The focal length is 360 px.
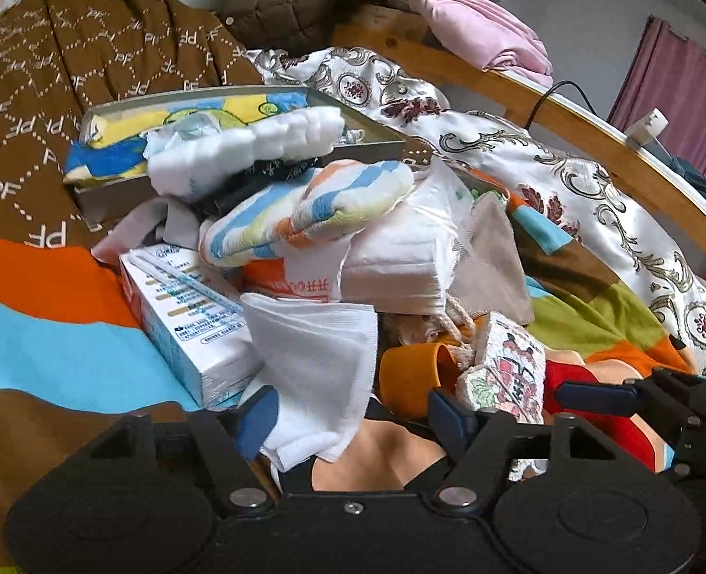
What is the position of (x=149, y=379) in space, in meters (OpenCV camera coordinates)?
(-0.102, 0.045, 0.154)

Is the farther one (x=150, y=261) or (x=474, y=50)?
(x=474, y=50)

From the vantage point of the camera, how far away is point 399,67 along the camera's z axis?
617mm

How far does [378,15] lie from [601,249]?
26.81 inches

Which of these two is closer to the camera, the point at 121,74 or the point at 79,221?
the point at 79,221

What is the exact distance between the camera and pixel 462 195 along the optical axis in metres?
0.22

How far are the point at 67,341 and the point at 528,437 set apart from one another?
0.20 meters

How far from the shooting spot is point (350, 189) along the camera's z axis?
152 millimetres

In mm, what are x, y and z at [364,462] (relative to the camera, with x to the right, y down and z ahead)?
(6, 86, 161)

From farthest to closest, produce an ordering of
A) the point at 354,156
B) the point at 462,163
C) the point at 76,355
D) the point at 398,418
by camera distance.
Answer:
the point at 462,163
the point at 354,156
the point at 398,418
the point at 76,355

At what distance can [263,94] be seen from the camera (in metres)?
0.50

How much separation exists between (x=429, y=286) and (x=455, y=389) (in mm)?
56

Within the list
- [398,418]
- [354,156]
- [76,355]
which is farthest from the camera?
[354,156]

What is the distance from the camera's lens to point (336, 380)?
0.493 feet

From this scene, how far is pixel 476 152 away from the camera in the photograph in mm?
447

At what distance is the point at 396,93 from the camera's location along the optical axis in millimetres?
610

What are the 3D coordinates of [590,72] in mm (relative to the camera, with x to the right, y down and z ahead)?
(1856, -1729, 1968)

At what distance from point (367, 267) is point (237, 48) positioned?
572mm

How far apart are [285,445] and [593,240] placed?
43.7 cm

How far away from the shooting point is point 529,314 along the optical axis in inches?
10.82

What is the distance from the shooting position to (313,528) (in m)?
0.05

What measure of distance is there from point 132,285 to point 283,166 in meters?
0.12
